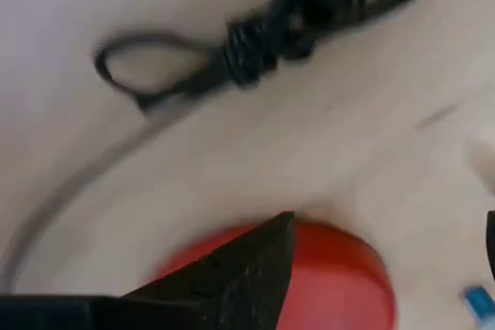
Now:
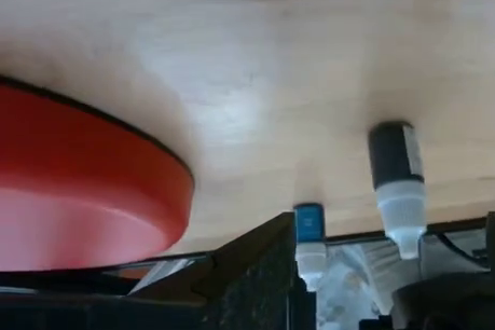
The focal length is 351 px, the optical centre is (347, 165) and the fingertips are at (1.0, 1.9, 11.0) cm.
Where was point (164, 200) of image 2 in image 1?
[368, 270]
